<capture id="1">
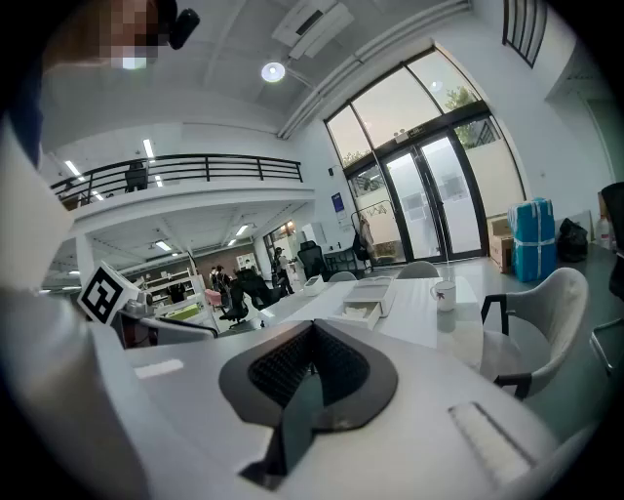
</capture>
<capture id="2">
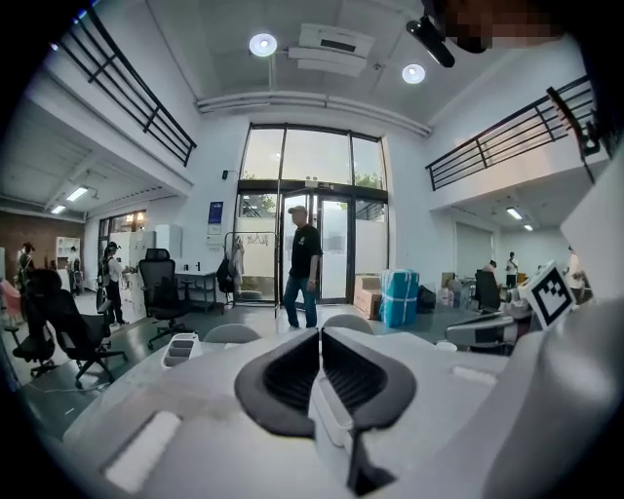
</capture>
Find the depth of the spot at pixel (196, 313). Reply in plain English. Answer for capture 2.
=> The spot at pixel (196, 313) sits about 209 centimetres away.
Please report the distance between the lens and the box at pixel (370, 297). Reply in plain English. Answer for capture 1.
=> 55 centimetres, roughly.
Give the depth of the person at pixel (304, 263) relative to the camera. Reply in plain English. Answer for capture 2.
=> Maybe 181 centimetres.
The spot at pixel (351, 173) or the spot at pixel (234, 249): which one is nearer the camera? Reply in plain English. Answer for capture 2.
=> The spot at pixel (234, 249) is closer to the camera.
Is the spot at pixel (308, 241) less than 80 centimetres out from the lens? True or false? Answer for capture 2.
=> false
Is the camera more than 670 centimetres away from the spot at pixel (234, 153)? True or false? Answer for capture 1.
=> false
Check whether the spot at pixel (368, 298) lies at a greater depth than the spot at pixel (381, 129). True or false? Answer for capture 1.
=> false
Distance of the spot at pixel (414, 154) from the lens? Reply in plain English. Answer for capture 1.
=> It's about 223 centimetres away.
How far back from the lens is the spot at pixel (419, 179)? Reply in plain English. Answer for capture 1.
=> About 230 centimetres.
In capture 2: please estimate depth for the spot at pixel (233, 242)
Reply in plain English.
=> 269 centimetres from the camera.
